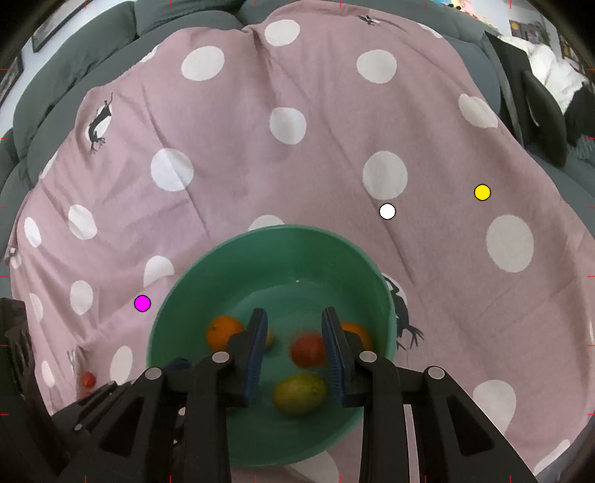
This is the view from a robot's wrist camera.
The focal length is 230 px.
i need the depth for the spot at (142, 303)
Approximately 29.7 cm.
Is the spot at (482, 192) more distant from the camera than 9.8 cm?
Yes.
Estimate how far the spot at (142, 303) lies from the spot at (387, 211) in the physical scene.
Approximately 38.5 cm.
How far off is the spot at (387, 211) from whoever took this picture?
Approximately 28.1 cm.
